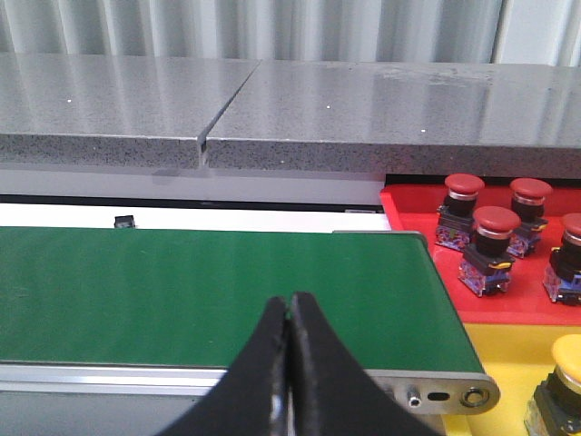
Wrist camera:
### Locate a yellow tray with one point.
506,351

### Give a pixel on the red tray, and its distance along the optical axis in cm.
413,212, 55.0 centimetres

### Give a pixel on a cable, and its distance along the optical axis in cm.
I can't see the cable here.

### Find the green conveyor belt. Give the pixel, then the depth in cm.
219,294, 30.3 centimetres

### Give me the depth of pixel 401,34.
From the lens, pixel 401,34 is about 104.8 centimetres away.

